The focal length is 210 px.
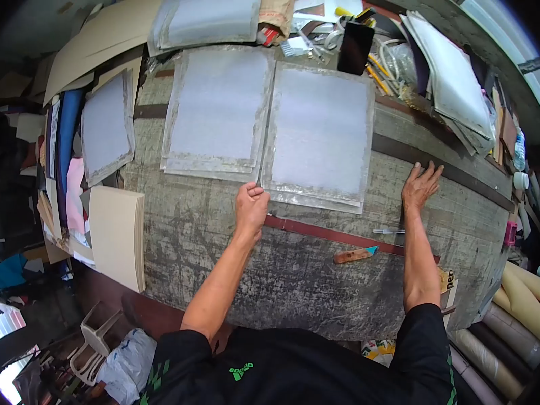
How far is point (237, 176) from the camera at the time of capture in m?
0.496

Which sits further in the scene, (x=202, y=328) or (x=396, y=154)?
(x=396, y=154)

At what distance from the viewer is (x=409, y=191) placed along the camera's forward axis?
444mm

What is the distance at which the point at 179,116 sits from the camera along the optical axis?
48.2 cm

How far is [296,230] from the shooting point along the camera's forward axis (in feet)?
1.660

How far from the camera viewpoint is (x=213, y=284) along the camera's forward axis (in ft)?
1.134

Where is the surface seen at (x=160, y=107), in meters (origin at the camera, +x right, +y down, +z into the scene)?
(-0.309, -0.277, 0.488)

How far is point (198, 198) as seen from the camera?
1.669 feet

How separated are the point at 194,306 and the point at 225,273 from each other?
0.090 meters

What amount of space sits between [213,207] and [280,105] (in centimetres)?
30.2

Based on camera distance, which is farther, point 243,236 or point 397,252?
point 397,252

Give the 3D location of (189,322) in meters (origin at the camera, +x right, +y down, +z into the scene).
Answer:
(-0.149, 0.223, 0.320)

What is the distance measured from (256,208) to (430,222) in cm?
51.4

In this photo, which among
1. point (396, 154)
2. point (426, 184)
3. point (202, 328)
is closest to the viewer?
point (202, 328)

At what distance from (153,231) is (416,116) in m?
0.832

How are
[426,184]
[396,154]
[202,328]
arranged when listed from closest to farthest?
[202,328] < [426,184] < [396,154]

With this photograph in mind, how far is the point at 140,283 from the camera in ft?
1.709

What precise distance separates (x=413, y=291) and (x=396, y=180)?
11.59 inches

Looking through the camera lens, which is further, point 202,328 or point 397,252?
point 397,252

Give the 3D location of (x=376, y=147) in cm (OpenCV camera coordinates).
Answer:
(27.2, -14.2, 46.7)

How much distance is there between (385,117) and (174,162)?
22.44 inches

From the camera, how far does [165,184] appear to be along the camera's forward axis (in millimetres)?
508

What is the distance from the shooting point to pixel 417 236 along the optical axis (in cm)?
36.9
